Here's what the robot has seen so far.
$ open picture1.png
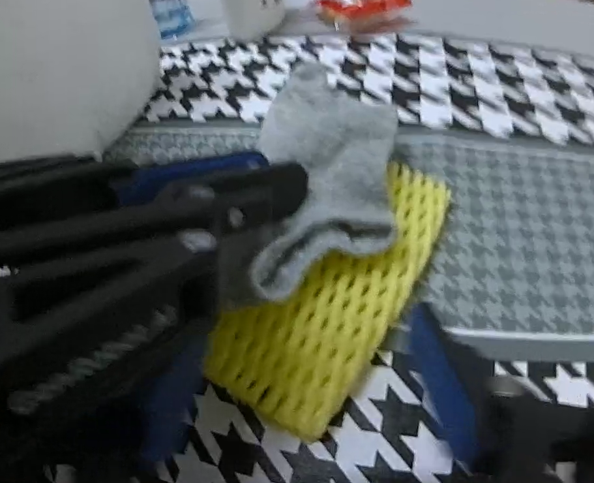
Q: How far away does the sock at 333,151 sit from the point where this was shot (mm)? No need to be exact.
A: 157 mm
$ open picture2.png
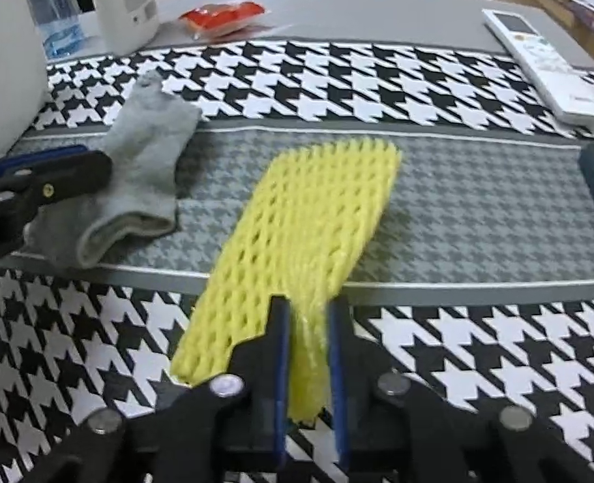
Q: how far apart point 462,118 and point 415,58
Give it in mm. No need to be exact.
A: 84 mm
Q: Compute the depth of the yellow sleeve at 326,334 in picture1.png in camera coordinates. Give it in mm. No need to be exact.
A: 130 mm
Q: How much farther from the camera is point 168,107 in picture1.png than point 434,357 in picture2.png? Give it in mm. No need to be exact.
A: 109 mm
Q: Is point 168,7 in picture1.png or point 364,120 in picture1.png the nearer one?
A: point 364,120 in picture1.png
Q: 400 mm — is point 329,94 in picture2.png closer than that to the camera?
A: yes
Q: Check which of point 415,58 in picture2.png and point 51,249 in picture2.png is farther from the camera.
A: point 415,58 in picture2.png
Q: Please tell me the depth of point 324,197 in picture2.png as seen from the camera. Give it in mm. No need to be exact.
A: 162 mm
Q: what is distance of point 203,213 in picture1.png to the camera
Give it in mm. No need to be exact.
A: 91 mm
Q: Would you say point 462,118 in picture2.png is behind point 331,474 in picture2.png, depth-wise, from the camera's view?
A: yes
